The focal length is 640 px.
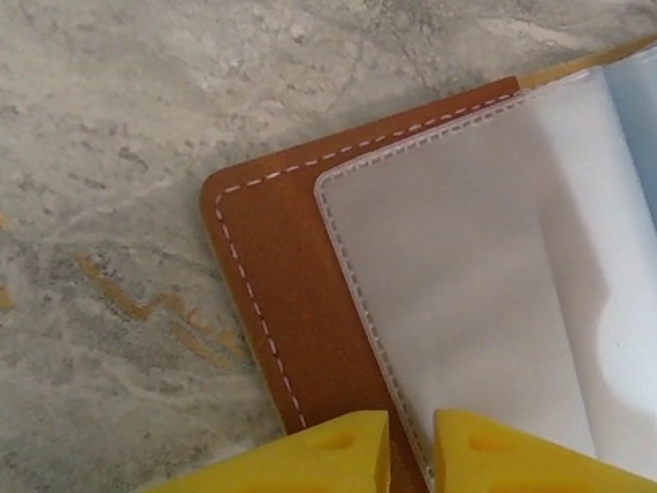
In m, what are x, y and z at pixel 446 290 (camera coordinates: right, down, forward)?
(0.019, 0.007, 0.100)

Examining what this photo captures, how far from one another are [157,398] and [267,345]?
17 millimetres

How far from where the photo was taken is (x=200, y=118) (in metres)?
0.097

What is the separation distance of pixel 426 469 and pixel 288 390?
26 mm

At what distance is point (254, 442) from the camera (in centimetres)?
9.8

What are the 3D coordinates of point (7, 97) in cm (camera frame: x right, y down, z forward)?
(-4.3, -2.0, 9.0)

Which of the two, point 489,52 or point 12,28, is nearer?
point 12,28

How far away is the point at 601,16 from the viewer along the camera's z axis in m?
0.119

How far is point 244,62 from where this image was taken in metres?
0.099

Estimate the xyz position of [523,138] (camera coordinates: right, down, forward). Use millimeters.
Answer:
(33, -18, 103)

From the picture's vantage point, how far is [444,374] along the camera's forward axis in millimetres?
100

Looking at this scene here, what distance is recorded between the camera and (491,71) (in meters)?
0.111

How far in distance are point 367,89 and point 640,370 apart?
0.220 ft

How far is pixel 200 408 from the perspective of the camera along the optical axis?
0.314 ft

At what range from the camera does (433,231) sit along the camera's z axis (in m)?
0.100

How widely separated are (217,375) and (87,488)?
22mm

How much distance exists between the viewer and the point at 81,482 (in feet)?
0.299

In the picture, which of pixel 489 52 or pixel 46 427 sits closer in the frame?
pixel 46 427

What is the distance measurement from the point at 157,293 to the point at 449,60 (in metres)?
0.062

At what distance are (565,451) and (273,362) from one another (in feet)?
0.142
